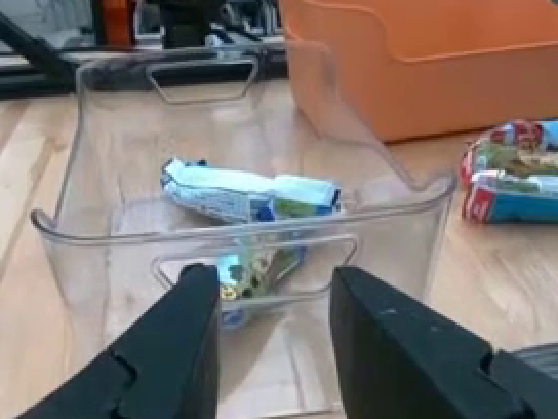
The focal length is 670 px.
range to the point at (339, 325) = 4.1 in
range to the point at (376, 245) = 9.9 in
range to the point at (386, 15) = 26.0 in
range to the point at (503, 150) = 18.9 in
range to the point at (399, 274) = 10.3 in
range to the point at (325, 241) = 9.6 in
